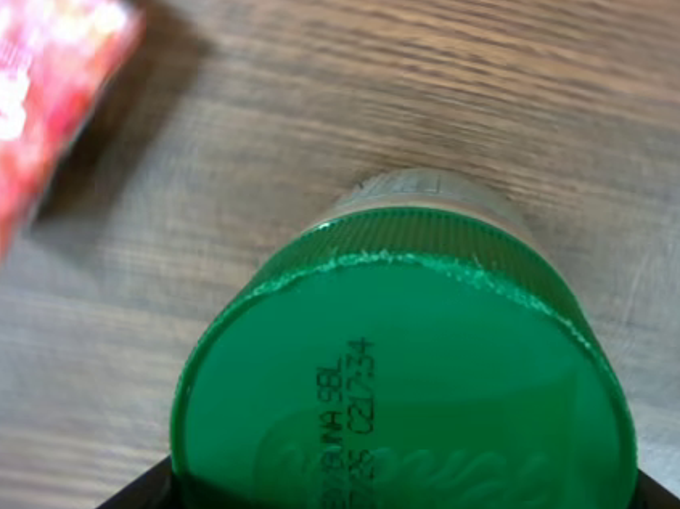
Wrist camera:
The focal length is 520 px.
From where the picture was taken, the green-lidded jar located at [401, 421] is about 7.0 cm away.
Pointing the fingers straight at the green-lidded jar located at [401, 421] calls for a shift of 0.1 cm to the right and 2.4 cm up.
